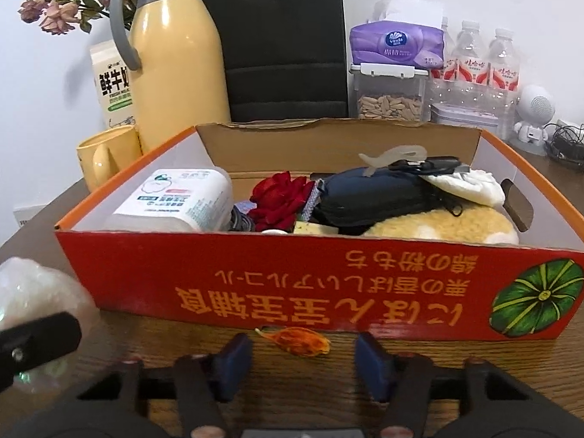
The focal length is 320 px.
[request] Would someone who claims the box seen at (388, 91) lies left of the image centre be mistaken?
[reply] yes
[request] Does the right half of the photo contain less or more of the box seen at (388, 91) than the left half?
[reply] more
